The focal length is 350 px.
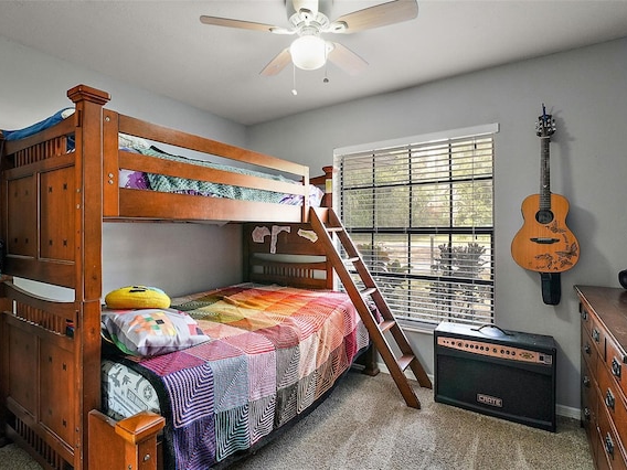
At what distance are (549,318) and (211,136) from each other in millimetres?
3382

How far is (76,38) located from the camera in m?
2.23

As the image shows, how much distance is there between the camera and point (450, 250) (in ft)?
9.49

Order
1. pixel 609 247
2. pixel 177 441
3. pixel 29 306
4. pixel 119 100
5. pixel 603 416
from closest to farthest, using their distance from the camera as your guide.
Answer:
pixel 177 441 < pixel 603 416 < pixel 29 306 < pixel 609 247 < pixel 119 100

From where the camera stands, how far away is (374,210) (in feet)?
10.8

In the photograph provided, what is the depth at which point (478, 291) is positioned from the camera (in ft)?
9.13

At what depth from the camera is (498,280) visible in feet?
8.80

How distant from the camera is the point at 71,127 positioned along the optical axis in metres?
1.48

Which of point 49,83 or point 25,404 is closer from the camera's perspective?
point 25,404

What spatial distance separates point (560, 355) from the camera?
2.46 m

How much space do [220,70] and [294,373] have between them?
2245 millimetres

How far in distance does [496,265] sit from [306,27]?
6.99 ft

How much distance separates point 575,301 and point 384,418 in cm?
153

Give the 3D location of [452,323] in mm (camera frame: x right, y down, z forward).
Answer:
(1099, 704, 2784)

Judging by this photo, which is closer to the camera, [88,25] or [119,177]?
[119,177]

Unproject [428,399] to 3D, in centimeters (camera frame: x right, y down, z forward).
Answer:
(86, 123, 263)

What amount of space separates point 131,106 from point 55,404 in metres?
2.27

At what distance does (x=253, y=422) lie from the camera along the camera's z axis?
1.69 m

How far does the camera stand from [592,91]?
7.67 ft

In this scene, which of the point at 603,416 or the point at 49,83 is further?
the point at 49,83

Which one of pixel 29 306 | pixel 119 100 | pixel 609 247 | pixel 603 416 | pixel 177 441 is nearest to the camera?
pixel 177 441

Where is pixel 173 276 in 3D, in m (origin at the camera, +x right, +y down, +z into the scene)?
(-1.27, 0.38, 3.21)

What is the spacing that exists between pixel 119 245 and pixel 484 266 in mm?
2884
